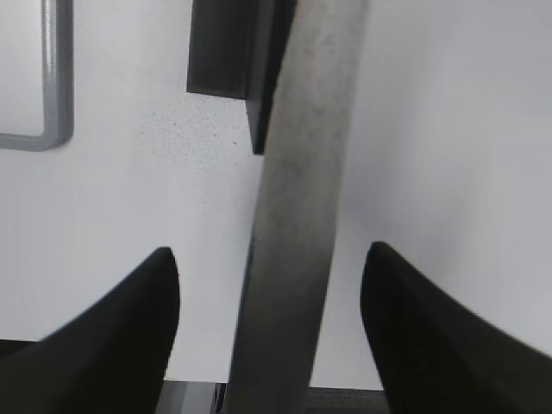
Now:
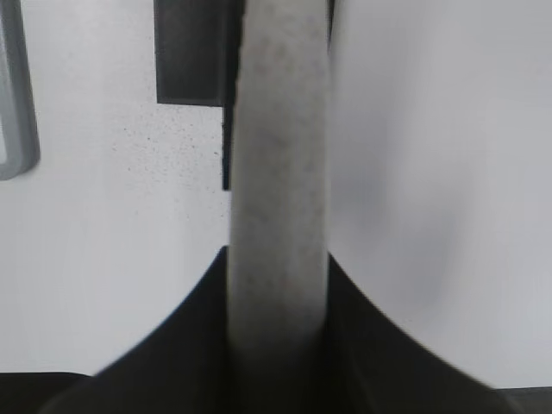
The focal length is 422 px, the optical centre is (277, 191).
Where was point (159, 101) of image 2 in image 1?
[188, 90]
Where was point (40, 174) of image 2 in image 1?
[72, 148]
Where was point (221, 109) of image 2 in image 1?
[244, 101]
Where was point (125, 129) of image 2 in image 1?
[154, 114]
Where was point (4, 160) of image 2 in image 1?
[41, 133]
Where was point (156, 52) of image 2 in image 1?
[190, 45]
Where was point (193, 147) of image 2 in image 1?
[214, 135]
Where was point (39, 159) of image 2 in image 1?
[72, 134]
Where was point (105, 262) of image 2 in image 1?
[121, 237]
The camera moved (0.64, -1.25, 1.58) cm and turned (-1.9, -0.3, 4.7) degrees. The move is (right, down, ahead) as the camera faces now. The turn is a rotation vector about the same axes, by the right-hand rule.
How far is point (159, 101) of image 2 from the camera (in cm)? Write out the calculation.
In image 1: (188, 90)
Lens distortion: small
Corrected for the turn = (188, 90) rotated by (1.9, 0.3, -4.7) degrees = (181, 83)
Shift in x = 181 − 159 = 22 px
Pixels from centre = 181 − 277 = -96 px
Depth = (focal length × move right − pixels from centre × move ahead) ÷ shift = (422 × 0.64 − (-96) × 1.58) ÷ 22 = (270.08 − (-151.68)) ÷ 22 = 421.76 ÷ 22 = 19.2 cm
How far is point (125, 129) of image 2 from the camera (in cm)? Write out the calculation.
In image 1: (154, 114)
Lens distortion: small
Corrected for the turn = (154, 114) rotated by (1.9, 0.3, -4.7) degrees = (149, 110)
Shift in x = 149 − 125 = 24 px
Pixels from centre = 149 − 277 = -128 px
Depth = (focal length × move right − pixels from centre × move ahead) ÷ shift = (422 × 0.64 − (-128) × 1.58) ÷ 24 = (270.08 − (-202.24)) ÷ 24 = 472.32 ÷ 24 = 19.7 cm
